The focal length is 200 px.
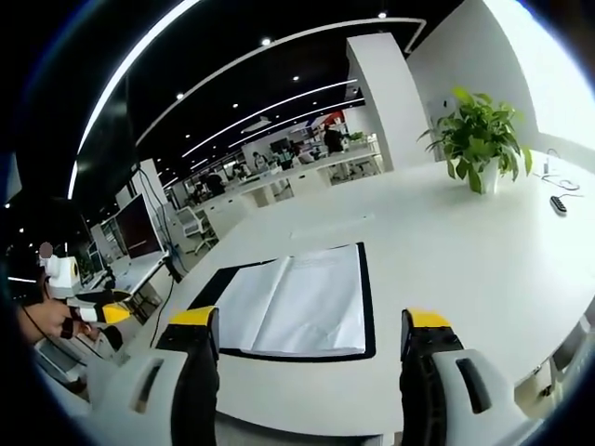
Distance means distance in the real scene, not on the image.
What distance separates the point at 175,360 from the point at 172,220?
3852mm

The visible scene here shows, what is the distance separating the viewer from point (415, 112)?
212.6 centimetres

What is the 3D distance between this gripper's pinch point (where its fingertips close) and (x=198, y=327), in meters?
0.079

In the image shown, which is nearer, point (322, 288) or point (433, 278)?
point (433, 278)

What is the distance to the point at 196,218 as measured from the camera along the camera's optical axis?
2.930 m

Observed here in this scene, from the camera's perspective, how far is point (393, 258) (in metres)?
0.393

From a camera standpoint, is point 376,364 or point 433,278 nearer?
point 376,364

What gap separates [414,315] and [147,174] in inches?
204.10

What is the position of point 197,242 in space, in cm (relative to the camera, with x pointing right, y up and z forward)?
(-193.0, -28.2, 313.9)

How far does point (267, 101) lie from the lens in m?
4.376

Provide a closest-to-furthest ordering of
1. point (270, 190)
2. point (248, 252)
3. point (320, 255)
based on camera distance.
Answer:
point (320, 255) < point (248, 252) < point (270, 190)

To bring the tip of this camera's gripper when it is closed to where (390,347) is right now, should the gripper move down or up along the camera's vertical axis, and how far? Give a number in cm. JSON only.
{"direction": "down", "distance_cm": 10.5}

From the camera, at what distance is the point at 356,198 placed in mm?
836

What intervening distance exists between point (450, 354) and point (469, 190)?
71.7 cm

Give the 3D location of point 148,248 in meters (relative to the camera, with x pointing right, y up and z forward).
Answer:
(-0.605, -0.082, 0.576)

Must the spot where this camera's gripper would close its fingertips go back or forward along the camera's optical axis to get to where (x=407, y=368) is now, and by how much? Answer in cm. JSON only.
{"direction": "back", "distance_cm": 4.2}

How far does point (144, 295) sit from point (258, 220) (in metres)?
1.758

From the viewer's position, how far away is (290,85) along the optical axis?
3.947m

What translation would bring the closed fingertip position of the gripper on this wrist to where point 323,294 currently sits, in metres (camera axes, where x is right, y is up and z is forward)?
(0.031, -0.066, 0.234)

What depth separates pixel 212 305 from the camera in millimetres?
450

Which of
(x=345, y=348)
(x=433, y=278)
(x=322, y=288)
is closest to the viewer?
(x=345, y=348)

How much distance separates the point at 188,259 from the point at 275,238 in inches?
123.59

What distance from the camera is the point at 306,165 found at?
2.985 meters

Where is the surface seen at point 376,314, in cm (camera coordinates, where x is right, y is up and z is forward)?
(11.5, -14.2, 28.2)

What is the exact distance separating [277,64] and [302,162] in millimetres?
2109

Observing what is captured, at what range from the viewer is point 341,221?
2.173 ft

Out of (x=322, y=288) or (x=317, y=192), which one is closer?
(x=322, y=288)
